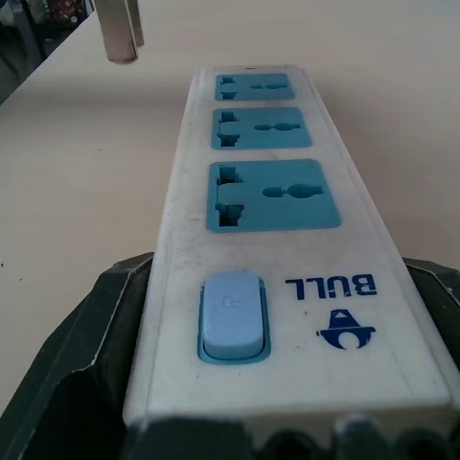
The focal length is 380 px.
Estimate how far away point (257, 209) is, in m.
0.094
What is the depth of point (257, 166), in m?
0.109
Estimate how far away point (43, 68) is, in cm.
32.3
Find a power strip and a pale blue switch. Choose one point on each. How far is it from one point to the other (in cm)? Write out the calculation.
Power strip: pixel (278, 261), depth: about 8.0 cm
Pale blue switch: pixel (231, 321), depth: about 6.6 cm
Offset across the image: about 1.3 cm
Depth offset = 8.0 - 6.6 = 1.4 cm
Distance = sqrt(offset across the image^2 + depth offset^2) = sqrt(1.3^2 + 1.4^2) = 1.9 cm
